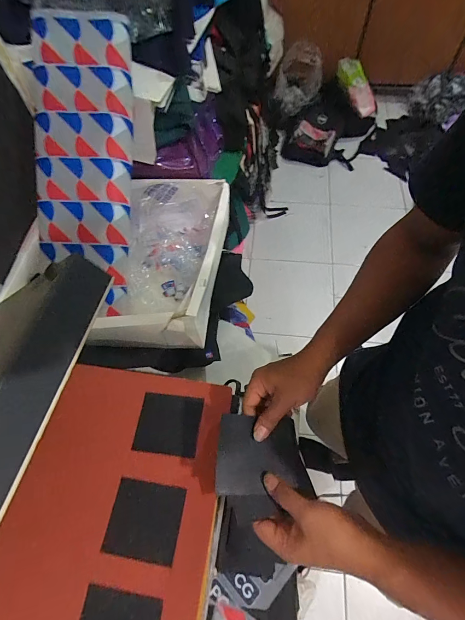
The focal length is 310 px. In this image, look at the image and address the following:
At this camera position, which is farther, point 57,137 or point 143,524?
point 57,137

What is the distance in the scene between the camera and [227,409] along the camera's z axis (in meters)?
0.50

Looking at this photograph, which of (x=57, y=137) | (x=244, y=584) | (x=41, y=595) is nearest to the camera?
(x=41, y=595)

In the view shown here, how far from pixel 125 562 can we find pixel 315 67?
2.42m

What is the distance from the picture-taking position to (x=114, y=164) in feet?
2.00

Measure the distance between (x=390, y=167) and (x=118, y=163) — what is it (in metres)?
1.79

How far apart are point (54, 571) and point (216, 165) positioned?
0.95 metres

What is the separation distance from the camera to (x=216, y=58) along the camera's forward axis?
0.89 metres

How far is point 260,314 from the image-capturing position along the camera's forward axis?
4.611ft

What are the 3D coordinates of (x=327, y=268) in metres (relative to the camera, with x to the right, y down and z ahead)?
(0.468, -0.205, 1.534)

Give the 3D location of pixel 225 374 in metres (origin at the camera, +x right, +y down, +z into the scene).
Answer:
(-0.017, 0.165, 0.797)

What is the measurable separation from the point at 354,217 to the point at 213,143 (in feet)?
3.61

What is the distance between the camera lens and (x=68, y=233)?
0.62 metres

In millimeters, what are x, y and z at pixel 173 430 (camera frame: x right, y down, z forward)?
(-92, 189, 491)

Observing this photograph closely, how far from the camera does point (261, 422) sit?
395 millimetres

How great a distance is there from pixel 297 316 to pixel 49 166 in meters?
1.08

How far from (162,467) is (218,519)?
107 millimetres

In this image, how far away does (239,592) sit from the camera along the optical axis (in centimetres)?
50.0

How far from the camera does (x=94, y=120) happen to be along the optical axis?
1.943 feet

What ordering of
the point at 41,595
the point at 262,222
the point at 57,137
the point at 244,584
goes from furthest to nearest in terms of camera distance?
the point at 262,222
the point at 57,137
the point at 244,584
the point at 41,595

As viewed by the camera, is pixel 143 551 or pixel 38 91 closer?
pixel 143 551

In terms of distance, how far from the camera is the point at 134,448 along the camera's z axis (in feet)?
1.56

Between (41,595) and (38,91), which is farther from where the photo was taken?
(38,91)
